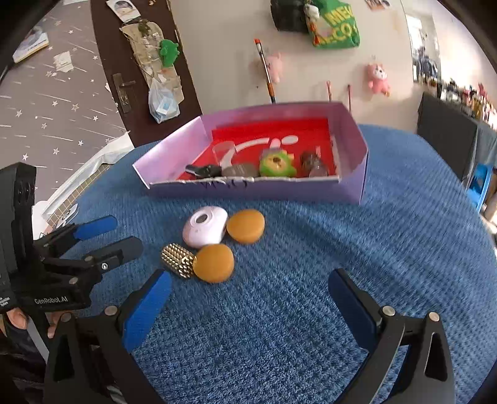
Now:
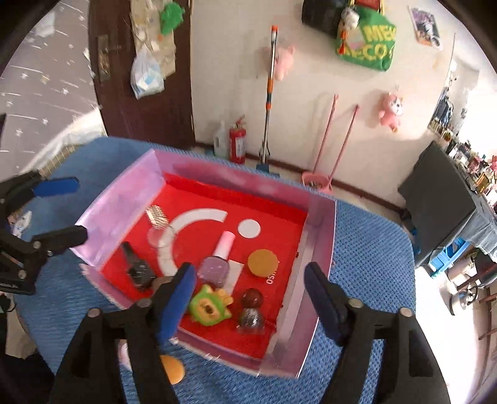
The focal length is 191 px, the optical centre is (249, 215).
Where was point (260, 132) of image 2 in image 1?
hidden
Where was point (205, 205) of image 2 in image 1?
[251, 139]
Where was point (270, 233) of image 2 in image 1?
[306, 138]
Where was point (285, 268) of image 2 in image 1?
[326, 149]
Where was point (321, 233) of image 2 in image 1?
[343, 125]
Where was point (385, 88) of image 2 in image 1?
[364, 60]
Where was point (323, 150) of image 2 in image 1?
hidden
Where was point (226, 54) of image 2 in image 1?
[225, 75]
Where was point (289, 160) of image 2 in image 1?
hidden
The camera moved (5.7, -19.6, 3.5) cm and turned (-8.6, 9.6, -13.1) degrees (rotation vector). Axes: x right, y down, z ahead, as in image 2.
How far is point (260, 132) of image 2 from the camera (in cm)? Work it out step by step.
Same point in image 1: hidden, so can't triangulate
Depth by eye ≈ 135.1 cm
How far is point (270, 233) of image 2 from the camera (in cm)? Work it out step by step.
Same point in image 1: (306, 138)
Lens distortion: too large to triangulate
Depth by eye ≈ 28.2 cm
